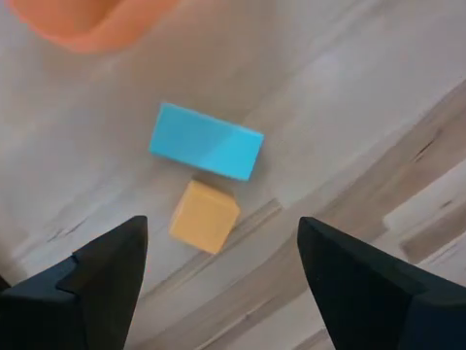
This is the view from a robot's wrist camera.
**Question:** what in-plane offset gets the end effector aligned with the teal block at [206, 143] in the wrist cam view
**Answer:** left 0.7 centimetres; up 1.3 centimetres

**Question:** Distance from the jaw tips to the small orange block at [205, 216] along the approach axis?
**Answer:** 6.1 centimetres

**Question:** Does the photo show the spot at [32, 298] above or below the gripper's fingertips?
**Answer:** below

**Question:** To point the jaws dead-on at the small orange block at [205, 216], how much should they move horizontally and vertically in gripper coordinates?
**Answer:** left 0.7 centimetres; down 2.4 centimetres

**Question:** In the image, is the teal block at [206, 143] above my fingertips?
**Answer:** yes

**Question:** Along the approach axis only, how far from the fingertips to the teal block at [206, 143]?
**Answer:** 7.6 centimetres

